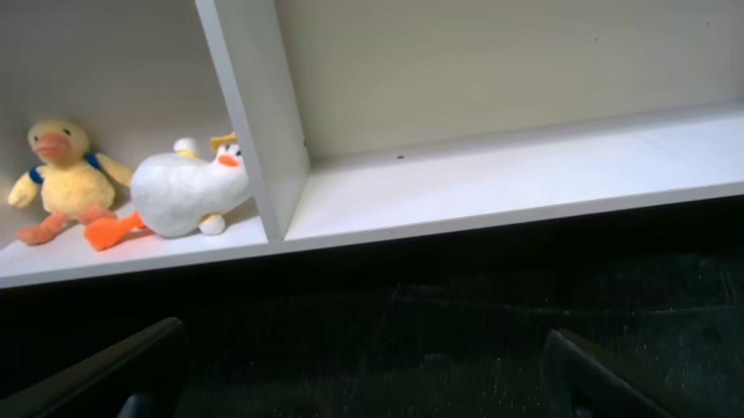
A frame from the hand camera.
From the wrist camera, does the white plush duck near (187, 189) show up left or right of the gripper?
Left.
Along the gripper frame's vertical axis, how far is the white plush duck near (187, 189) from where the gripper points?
Down 2.5 inches.
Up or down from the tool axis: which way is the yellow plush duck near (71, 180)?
Down.
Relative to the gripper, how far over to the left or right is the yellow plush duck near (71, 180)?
Left 12.6 inches.
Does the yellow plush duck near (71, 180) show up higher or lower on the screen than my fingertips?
Higher.
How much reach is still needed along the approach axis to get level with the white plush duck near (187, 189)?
8.7 inches.
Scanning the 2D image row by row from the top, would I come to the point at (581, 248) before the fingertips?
Yes.
